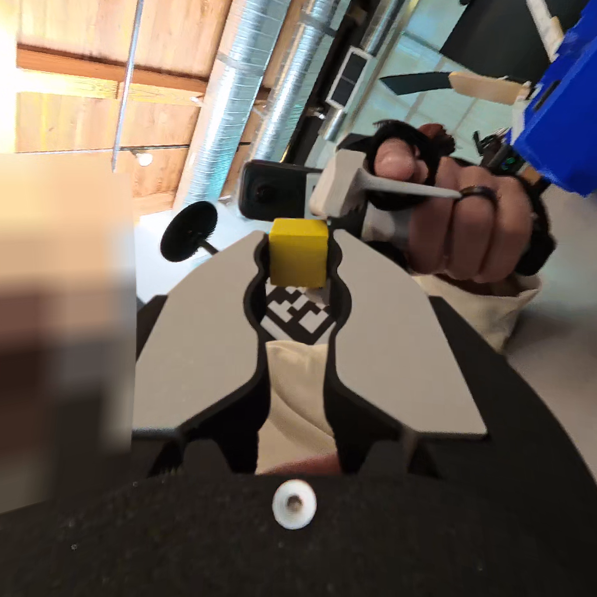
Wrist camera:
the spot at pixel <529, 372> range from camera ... 0.264 meters
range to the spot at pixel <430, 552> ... 0.049 meters
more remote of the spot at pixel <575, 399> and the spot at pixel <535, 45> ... the spot at pixel <535, 45>
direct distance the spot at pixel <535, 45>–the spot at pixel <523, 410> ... 4.176 meters
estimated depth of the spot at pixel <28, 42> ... 1.992 meters
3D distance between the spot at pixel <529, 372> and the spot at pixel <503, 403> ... 0.236 meters
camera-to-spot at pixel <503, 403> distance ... 0.070 meters
